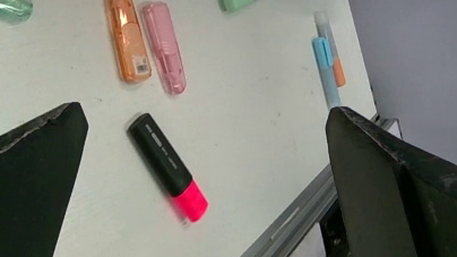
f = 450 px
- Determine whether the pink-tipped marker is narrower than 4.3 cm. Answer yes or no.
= yes
